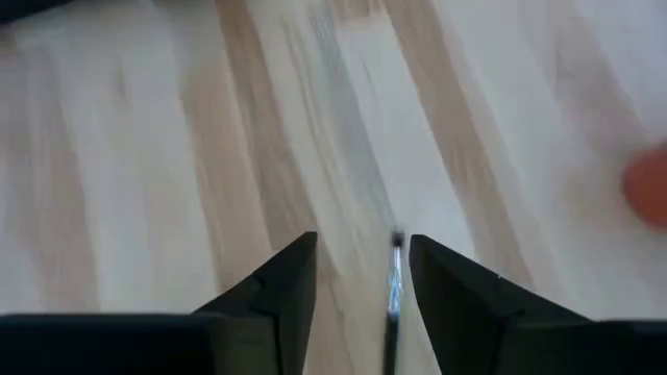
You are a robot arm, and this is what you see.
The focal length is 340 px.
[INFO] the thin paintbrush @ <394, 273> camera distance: 0.22 meters
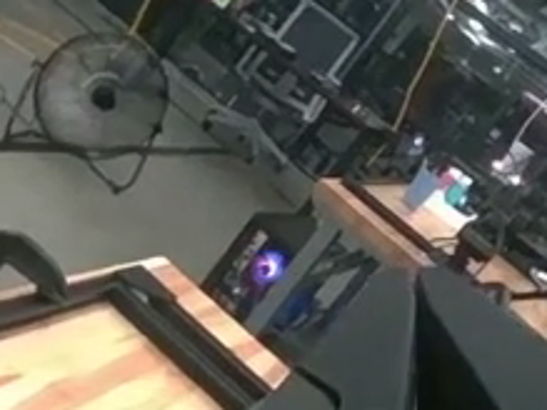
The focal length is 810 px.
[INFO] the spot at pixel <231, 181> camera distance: 4.77 meters
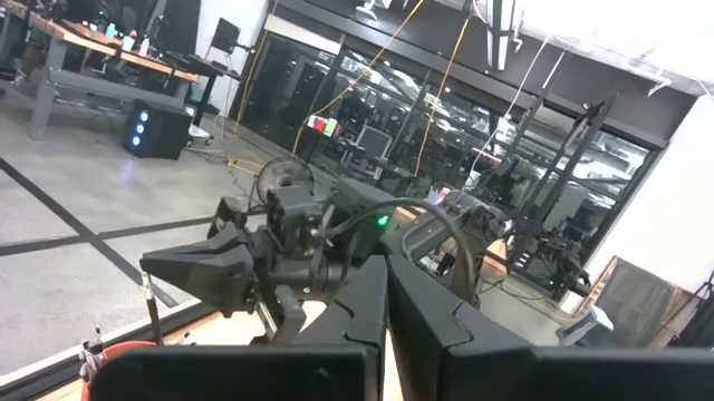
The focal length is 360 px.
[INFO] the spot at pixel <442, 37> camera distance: 4.56 meters
